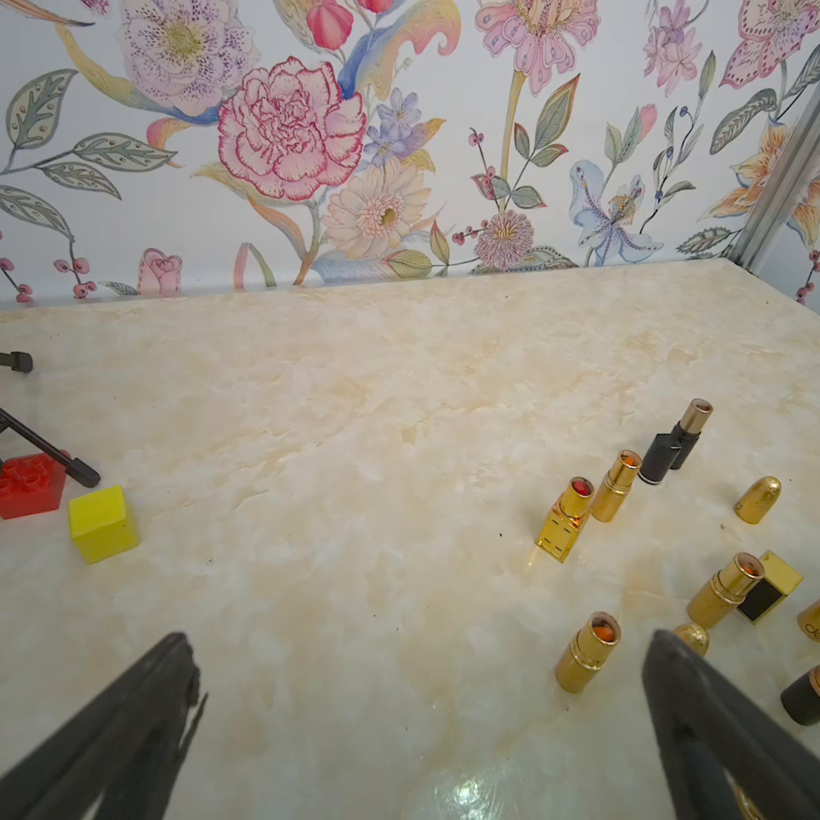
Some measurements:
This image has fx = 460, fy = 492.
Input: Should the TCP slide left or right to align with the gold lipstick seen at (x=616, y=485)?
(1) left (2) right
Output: 2
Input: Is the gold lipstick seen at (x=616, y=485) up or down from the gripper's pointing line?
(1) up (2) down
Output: 2
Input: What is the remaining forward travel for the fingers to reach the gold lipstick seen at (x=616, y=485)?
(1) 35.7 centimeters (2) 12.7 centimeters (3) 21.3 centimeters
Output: 3
